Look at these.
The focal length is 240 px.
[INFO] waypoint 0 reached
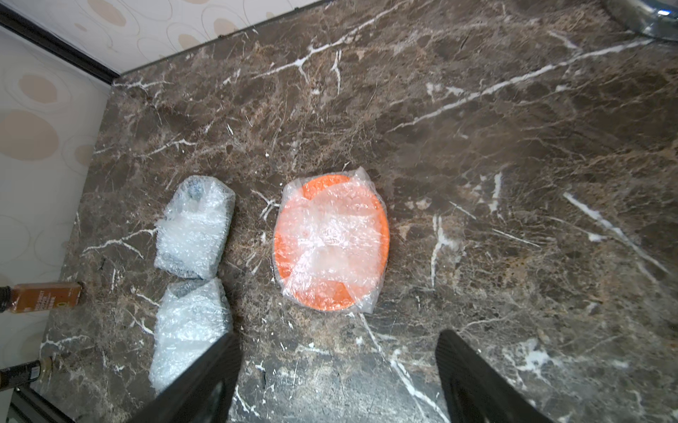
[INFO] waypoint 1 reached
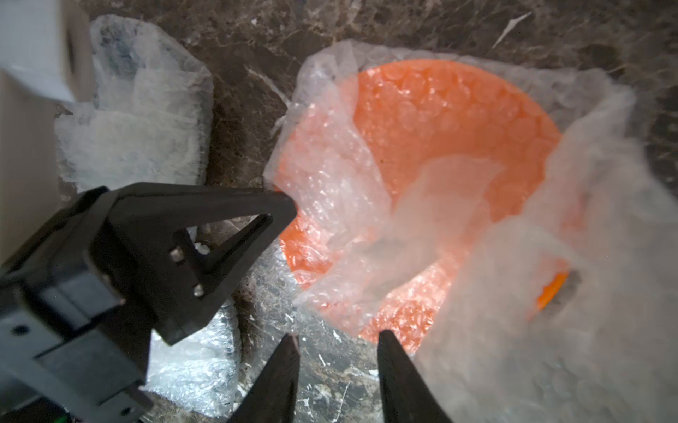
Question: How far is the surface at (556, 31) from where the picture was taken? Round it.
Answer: Approximately 0.11 m.

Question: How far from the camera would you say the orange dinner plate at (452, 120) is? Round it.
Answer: 0.11 m from the camera.

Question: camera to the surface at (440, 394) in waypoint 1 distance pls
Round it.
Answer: 0.15 m from the camera.

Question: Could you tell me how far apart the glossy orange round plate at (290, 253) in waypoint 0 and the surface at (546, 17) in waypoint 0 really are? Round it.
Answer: About 0.37 m, straight-line.

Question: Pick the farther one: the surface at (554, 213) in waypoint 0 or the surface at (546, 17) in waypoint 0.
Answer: The surface at (546, 17) in waypoint 0 sits farther back.

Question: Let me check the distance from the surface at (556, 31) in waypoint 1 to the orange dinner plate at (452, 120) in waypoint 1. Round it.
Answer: Just about 0.06 m.

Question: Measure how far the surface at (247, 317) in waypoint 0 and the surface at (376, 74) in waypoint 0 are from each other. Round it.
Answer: Best guess: 0.36 m.

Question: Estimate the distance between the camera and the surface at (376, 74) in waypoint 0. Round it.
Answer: It's roughly 0.32 m from the lens.

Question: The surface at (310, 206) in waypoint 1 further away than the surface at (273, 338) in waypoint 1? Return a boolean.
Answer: False

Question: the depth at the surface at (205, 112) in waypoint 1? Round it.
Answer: 0.17 m.

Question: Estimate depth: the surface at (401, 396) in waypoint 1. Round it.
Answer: Approximately 0.06 m.

